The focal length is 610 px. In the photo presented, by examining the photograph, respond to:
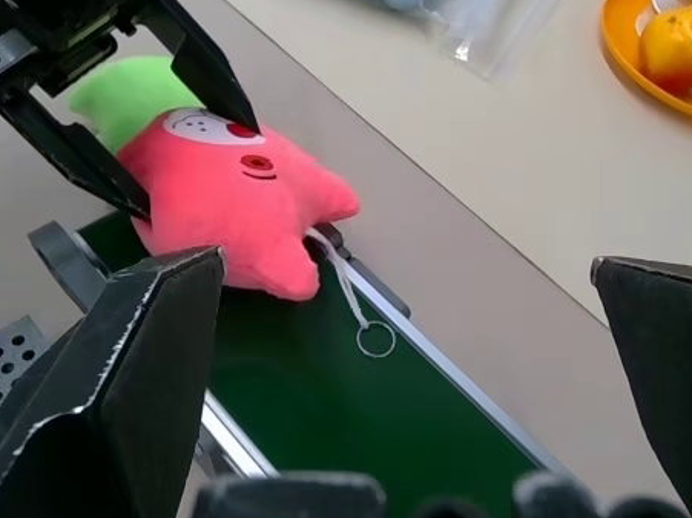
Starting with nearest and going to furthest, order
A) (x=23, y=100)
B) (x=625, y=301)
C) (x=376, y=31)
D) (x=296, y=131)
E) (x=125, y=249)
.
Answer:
(x=625, y=301), (x=23, y=100), (x=125, y=249), (x=296, y=131), (x=376, y=31)

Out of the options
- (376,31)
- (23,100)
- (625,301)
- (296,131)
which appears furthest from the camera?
(376,31)

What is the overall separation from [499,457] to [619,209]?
246 mm

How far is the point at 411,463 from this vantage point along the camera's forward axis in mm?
233

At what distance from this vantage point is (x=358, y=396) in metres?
0.245

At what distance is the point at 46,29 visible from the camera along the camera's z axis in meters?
0.225

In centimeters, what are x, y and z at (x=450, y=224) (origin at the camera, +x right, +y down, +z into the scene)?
(6.7, -2.2, 38.9)

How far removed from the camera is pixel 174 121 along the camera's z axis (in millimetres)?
271

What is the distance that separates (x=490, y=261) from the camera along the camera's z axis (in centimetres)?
37.8

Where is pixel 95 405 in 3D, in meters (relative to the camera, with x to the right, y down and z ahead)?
(-0.024, 0.014, 0.060)

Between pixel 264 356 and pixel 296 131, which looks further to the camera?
pixel 296 131

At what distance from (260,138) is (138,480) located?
220 millimetres

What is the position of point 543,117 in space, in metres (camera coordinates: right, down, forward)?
(0.151, -0.109, 0.457)

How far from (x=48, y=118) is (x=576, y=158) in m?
0.347

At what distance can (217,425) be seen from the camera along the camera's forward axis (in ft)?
0.758

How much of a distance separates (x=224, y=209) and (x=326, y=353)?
2.81 inches

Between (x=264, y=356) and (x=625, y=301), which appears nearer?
(x=625, y=301)

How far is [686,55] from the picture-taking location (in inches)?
17.64

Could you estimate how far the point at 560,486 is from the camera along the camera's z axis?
0.052m

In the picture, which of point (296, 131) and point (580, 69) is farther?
point (580, 69)

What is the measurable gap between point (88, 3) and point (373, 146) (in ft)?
0.725

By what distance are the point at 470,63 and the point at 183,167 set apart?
30.6cm

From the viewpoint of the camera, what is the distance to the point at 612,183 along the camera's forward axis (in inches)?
16.86
